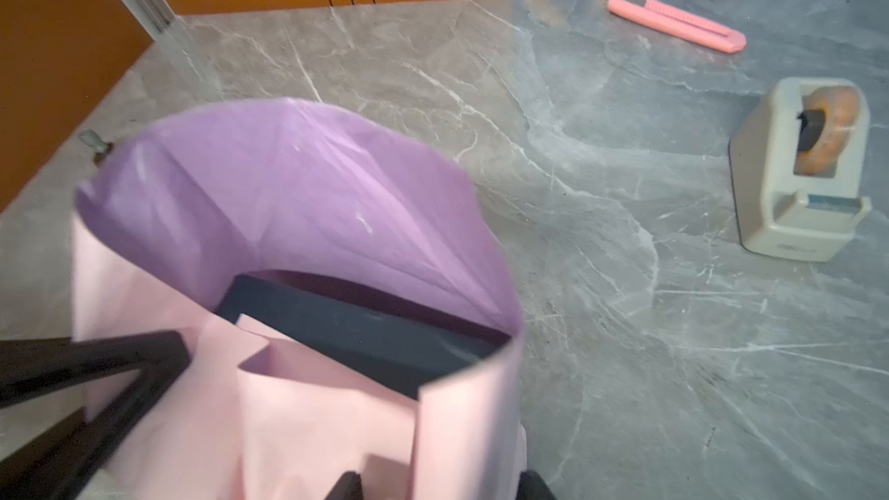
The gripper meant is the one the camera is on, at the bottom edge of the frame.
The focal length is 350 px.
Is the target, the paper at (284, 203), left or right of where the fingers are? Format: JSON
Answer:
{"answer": "left"}
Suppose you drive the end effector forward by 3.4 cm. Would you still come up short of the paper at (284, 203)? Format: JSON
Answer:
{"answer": true}
